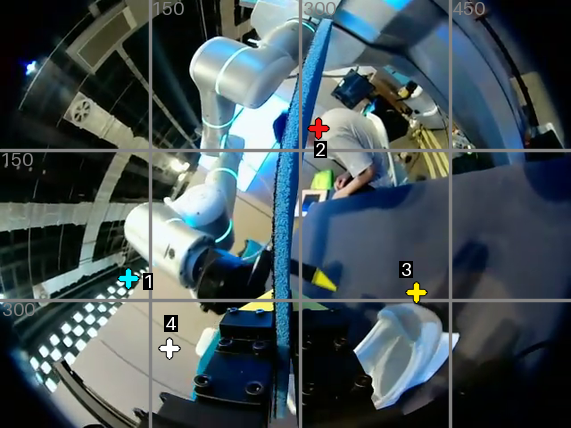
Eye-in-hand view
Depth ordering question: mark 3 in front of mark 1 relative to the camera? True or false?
True
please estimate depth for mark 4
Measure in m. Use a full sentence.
Judging by eye, mark 4 is 1.56 m from the camera.
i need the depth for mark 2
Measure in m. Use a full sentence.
Mark 2 is at a depth of 0.97 m.
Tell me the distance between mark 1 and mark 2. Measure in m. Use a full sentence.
Mark 1 and mark 2 sit about 7.84 m from each other.
